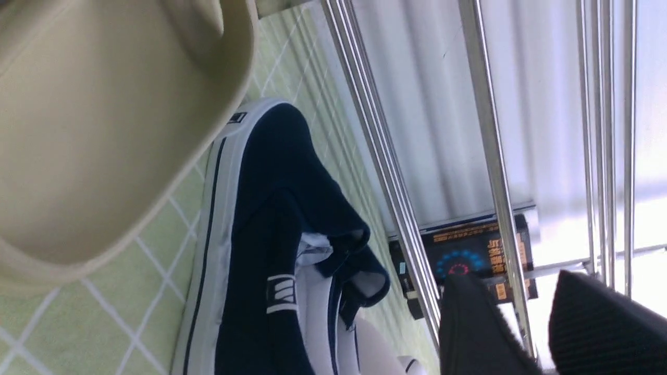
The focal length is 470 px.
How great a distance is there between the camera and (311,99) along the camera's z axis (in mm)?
627

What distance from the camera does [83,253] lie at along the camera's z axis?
0.573 ft

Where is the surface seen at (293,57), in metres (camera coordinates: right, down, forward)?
(-0.054, -0.170, 0.588)

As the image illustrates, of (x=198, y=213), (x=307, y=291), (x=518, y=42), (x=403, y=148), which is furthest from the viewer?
(x=403, y=148)

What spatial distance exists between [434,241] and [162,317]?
0.71 meters

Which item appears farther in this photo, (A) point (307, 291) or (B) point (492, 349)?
(A) point (307, 291)

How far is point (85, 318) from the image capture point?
7.85 inches

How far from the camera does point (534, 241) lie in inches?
36.72

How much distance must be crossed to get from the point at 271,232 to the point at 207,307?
0.193 feet

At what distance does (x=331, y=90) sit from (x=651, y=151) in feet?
1.83

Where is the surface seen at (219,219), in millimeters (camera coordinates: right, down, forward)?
(-74, 16, 299)

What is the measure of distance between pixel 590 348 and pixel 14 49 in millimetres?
191

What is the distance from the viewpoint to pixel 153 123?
23.8 centimetres

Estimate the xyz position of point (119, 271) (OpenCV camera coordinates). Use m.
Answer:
(-0.103, 0.037, 0.224)

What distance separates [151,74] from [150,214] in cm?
8.6

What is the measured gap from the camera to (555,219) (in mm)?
898

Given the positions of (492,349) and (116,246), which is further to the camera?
(116,246)

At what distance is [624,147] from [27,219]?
2.607 feet

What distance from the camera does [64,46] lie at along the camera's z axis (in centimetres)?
19.1

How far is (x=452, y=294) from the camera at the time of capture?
0.11 meters

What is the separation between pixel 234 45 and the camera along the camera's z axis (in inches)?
10.05

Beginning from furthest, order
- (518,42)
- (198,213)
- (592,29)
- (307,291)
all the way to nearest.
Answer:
(518,42) > (592,29) > (307,291) > (198,213)

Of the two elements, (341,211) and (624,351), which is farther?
(341,211)
